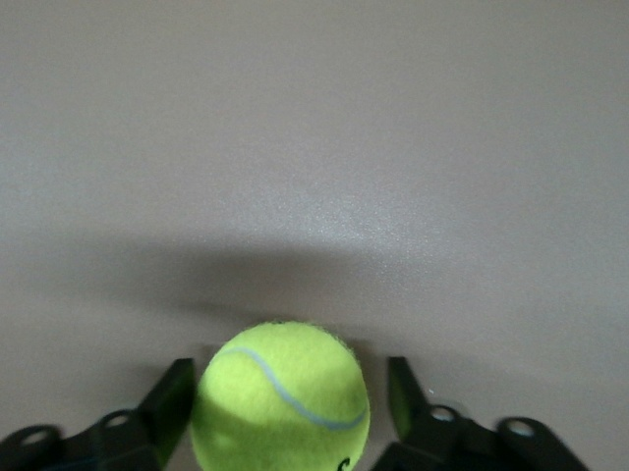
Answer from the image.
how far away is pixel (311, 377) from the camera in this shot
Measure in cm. 13
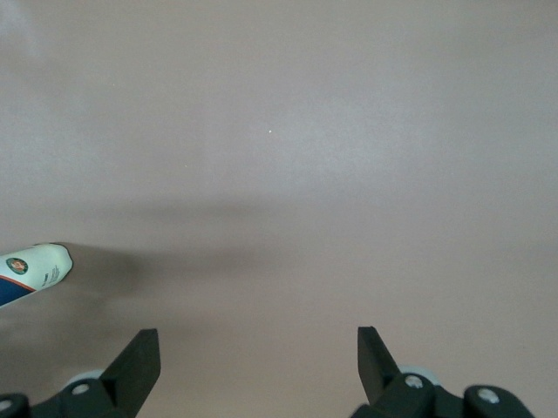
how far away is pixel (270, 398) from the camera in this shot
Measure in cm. 63
